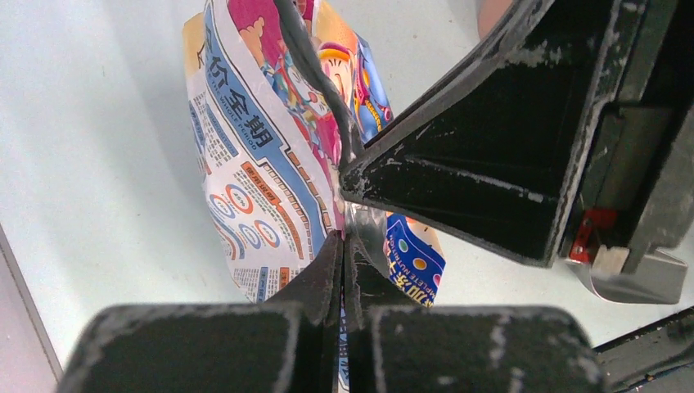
Along the viewing direction, how far away is the surface at <606, 349>, in centimeters? Return JSON.
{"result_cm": 45.9}
distance camera the surface at <26, 361>
(Unit: centimeters) Return JSON.
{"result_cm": 39.9}
Is the surface at <475, 171> out past 7 centimetres from the camera? Return JSON.
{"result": true}
I'm trying to tell which is farther from the camera, the surface at <615, 268> or the surface at <57, 155>. Return JSON.
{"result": "surface at <57, 155>"}
What distance separates the surface at <41, 69> from the camera, in centimeters? Return JSON.
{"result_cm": 39.2}
distance camera the surface at <49, 20>
(Unit: centimeters) Return JSON.
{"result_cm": 39.2}
